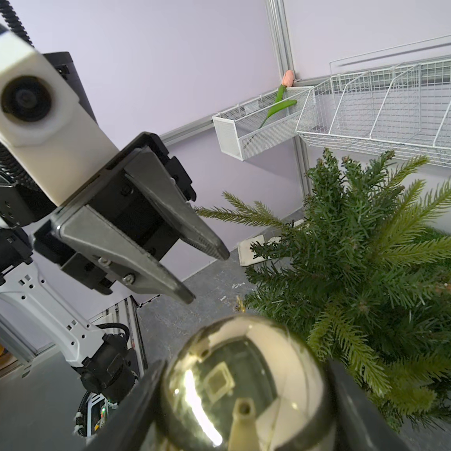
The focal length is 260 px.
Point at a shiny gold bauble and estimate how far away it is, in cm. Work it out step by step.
Position in the image: (244, 393)
Edge pixels: (160, 391), (329, 391)
Apparent size = 329 − 160 = 169 px
True size ≈ 4.8 cm
Depth = focal length × true size / apparent size = 260 × 4.8 / 169 = 7.4 cm
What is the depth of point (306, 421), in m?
0.066
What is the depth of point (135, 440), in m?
0.061
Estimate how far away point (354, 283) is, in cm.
26.9
